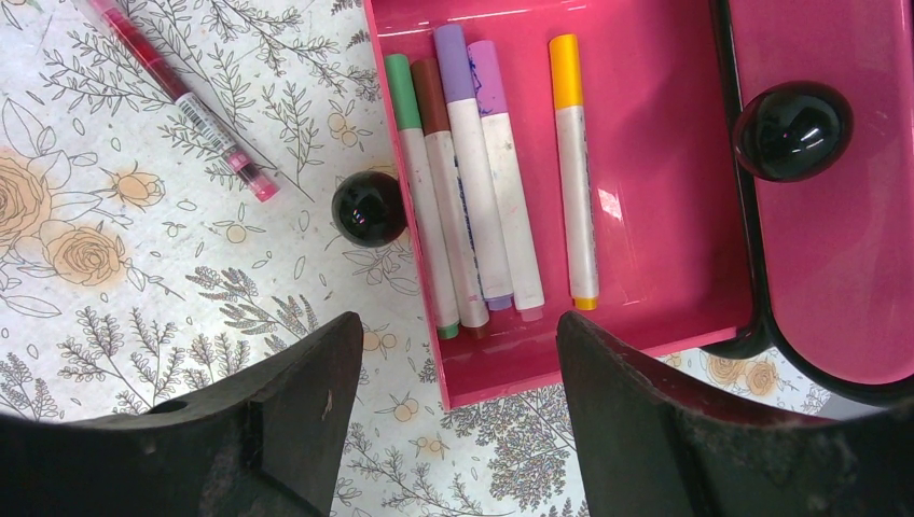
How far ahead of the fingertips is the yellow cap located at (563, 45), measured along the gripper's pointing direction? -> 118 mm.
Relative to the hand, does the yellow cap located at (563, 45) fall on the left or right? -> Right.
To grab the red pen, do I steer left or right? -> Left.
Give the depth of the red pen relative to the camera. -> 225 mm.
